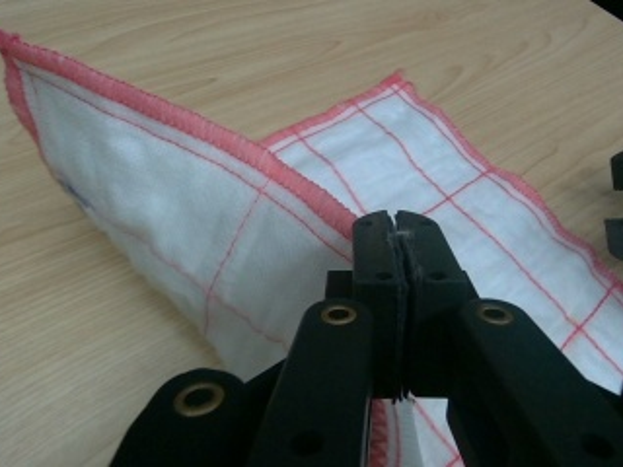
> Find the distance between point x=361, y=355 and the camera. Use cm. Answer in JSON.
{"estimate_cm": 6.3}
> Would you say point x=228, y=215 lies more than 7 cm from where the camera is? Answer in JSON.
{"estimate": true}
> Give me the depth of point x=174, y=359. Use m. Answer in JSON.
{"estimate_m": 0.173}
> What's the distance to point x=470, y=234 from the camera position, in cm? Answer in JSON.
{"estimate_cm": 21.9}
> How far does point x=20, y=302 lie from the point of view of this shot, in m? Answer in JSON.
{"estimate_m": 0.181}
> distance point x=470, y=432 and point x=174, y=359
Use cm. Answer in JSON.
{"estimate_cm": 13.2}
